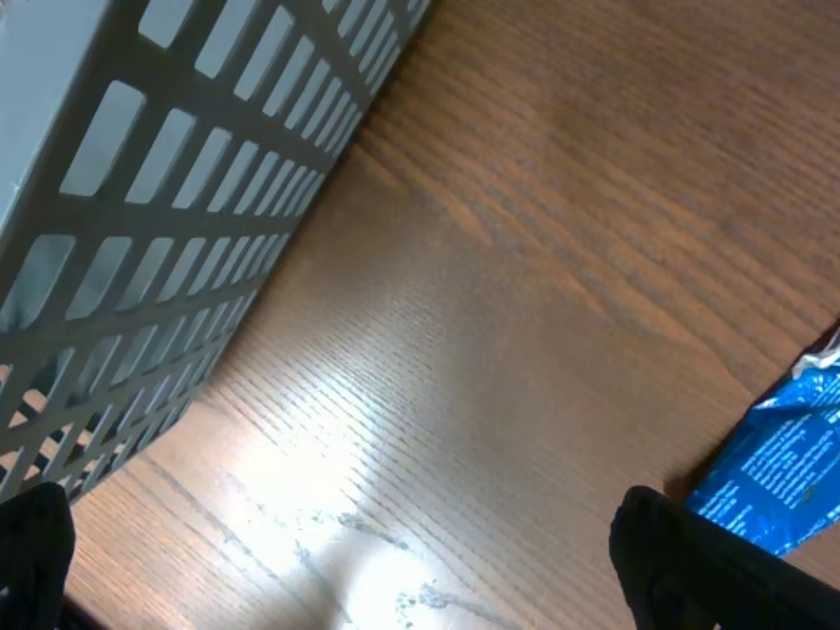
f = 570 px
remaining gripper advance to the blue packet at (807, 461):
14 cm
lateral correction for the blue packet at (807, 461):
right
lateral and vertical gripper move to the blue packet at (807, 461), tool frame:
23 cm right, 11 cm down
